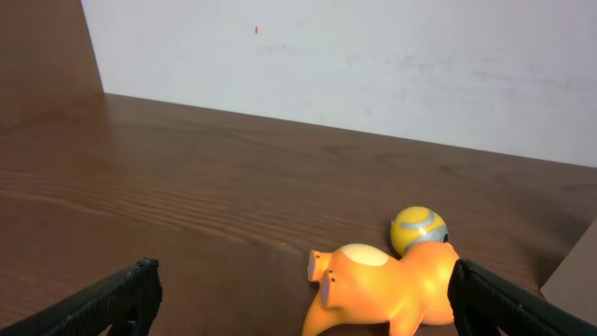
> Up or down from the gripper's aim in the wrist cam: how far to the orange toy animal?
Target offset 4.1 in down.
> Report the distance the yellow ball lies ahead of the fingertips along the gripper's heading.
6.8 in more.
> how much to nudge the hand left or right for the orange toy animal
Around 2.2 in to the right.
